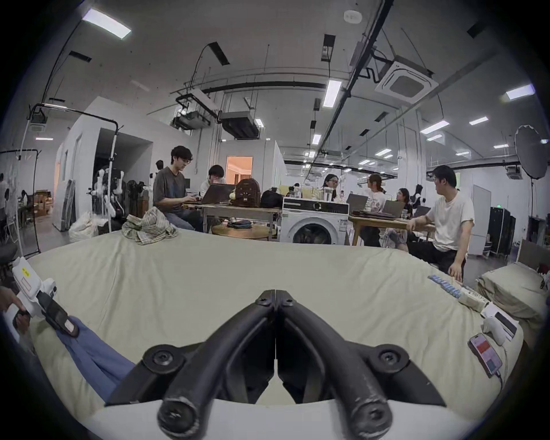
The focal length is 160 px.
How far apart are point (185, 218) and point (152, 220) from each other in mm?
944

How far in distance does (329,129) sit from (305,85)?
2747 mm

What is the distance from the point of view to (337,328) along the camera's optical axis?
0.300 m

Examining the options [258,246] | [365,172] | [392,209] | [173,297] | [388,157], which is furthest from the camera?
[365,172]

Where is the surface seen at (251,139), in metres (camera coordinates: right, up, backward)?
(-0.918, 3.224, -5.938)

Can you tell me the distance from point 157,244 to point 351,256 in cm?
101.5

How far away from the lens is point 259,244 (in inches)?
36.79

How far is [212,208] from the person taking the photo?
5.087 ft

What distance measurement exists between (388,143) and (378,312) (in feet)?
25.713

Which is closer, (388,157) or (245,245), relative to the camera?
(245,245)

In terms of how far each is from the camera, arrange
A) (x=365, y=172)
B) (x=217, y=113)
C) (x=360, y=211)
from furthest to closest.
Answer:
(x=365, y=172)
(x=217, y=113)
(x=360, y=211)

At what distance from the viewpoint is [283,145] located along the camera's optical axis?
7163 millimetres

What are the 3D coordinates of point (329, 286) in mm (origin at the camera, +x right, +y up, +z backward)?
(180, -219, -494)

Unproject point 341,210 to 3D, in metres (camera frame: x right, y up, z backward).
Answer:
(0.570, 0.079, -1.326)

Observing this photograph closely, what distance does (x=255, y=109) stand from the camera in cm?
571.6

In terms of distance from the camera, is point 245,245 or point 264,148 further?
point 264,148

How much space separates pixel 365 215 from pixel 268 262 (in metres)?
1.098

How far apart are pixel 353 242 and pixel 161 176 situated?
2.021 m

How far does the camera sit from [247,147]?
19.503 ft

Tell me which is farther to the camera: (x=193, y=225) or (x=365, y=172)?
(x=365, y=172)

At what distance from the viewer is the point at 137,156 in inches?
142.90

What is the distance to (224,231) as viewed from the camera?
1.786 metres

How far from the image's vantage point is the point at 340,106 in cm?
358.7
